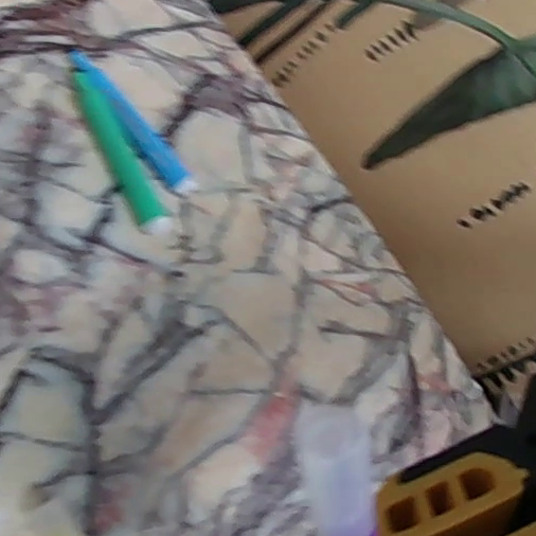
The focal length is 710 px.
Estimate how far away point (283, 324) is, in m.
0.471
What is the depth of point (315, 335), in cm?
49.4
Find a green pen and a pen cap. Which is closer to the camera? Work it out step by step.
Green pen: at (119, 158), depth ≈ 40.6 cm
Pen cap: at (331, 436), depth ≈ 14.7 cm
Depths: 14.7 < 40.6
Closer to the camera: pen cap
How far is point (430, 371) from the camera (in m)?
0.611
